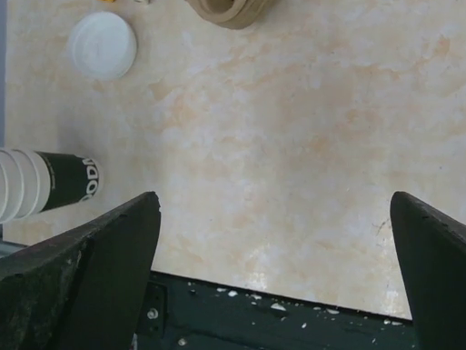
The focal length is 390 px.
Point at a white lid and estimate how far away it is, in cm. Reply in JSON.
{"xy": [102, 38], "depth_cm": 53.3}
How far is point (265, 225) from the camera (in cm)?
46.3
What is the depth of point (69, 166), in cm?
50.8
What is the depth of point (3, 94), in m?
0.699
